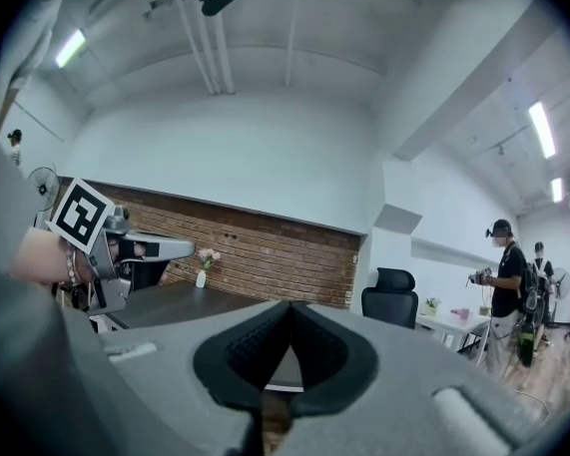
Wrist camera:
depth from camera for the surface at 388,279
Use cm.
88.6 centimeters.
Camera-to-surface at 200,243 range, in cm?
119.0 centimeters.
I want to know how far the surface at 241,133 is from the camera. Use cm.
125.7 centimeters.
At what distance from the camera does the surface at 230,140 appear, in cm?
123.5 centimeters.
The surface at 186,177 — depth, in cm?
114.6 centimeters.
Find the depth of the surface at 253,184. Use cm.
116.5 centimeters.
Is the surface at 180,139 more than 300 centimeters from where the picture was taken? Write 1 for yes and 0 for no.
0
